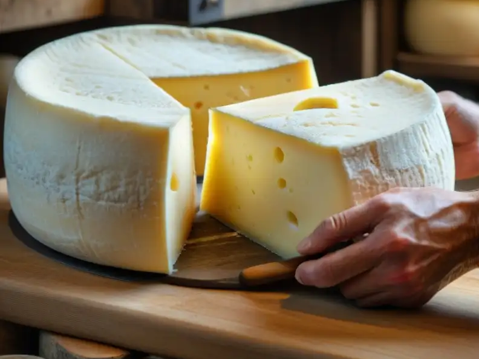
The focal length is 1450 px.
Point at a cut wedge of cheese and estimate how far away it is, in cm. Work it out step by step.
Location: (321, 154)
Endpoints: (202, 189), (444, 119)
Apparent span = sqrt((444 - 202)^2 + (189 - 119)^2) = 252 px
True span: about 24.2 cm
Distance = focal length * true span / apparent span = 1450 * 24.2 / 252 = 139.2 cm
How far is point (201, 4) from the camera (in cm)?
163.8
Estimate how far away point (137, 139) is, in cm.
132.2
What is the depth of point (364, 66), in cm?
209.9
